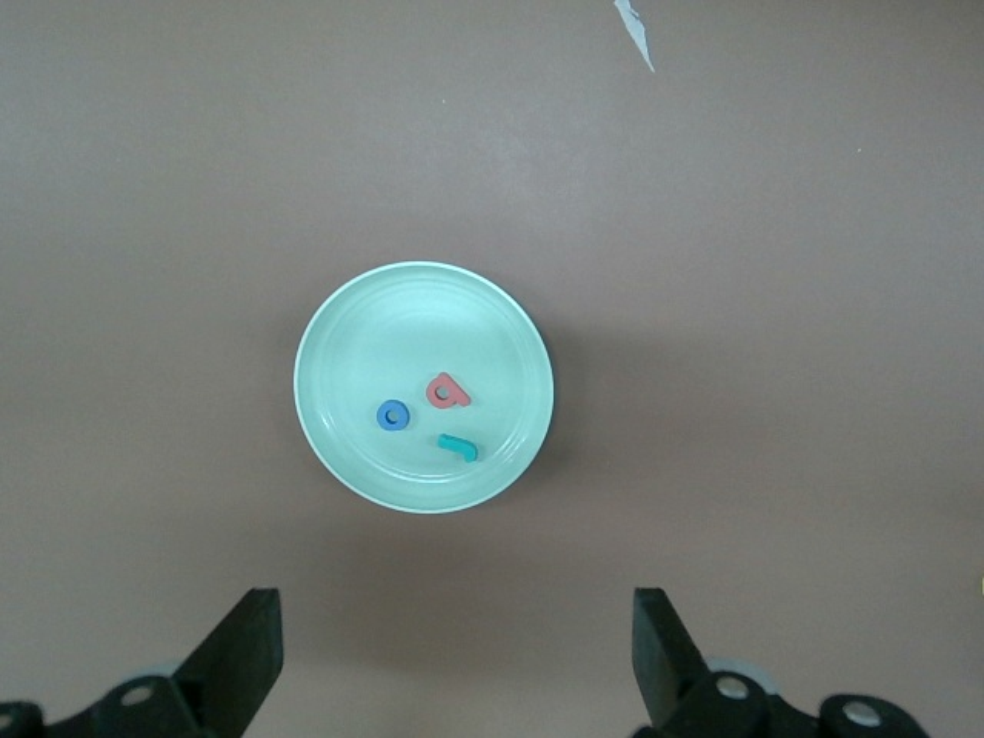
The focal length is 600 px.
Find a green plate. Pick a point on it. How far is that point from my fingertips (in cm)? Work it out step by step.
Where the fingertips would meet: pixel (459, 601), depth ≈ 16.4 cm
Green plate: pixel (411, 322), depth ≈ 46.5 cm
Forward = object depth − fingertip depth = 46.5 − 16.4 = 30.1 cm
Right of the fingertips ≈ -5.6 cm
Down from the fingertips ≈ -10.4 cm
Straight-line distance = √(forward² + right² + down²) = √(30.1² + (-5.6)² + (-10.4)²) = 32.3 cm
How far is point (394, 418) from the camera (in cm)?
48.2
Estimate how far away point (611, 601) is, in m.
0.518
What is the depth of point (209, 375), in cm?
48.7
